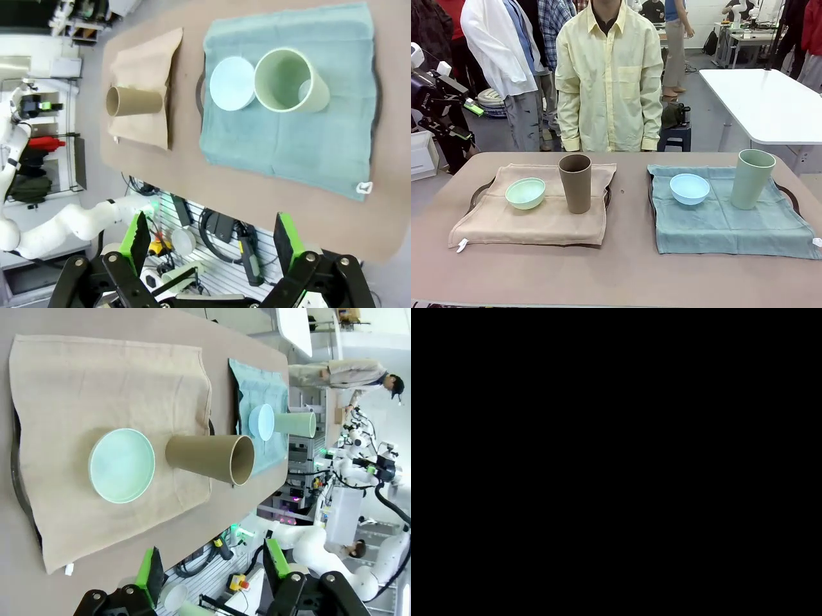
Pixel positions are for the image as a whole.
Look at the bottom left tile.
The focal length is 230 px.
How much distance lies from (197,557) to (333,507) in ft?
6.720

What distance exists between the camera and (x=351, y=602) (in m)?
0.069

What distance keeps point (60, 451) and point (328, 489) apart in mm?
2754

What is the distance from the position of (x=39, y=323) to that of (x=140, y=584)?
13.77 inches

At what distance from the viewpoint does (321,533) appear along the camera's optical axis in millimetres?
872

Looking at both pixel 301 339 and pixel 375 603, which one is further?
pixel 375 603

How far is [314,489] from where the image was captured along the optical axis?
7.910 feet

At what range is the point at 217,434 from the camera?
62.4 centimetres

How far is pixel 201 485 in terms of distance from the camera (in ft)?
1.848

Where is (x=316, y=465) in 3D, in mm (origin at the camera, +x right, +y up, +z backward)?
(1225, 14, -2276)

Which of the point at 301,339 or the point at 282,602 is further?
the point at 301,339

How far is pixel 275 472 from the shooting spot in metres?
0.974

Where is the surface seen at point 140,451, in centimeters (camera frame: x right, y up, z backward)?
(-10.4, 2.6, -38.6)

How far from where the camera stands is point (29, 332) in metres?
0.218

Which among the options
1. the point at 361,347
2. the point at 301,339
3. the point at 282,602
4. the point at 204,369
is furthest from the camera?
the point at 361,347

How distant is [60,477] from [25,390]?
0.456ft

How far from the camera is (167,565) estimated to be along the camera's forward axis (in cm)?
53.6
